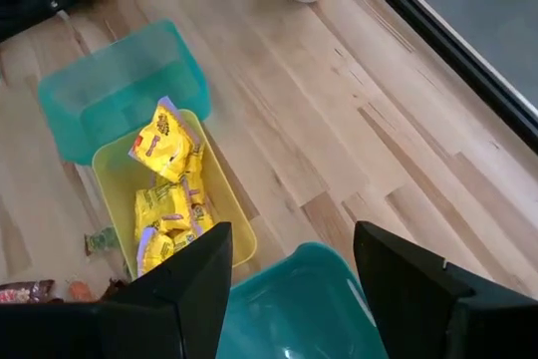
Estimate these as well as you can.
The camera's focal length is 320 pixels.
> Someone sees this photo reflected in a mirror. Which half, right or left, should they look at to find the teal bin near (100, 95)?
right
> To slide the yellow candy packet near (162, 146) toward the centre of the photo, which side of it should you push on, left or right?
left
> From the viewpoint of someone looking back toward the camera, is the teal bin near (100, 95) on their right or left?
right
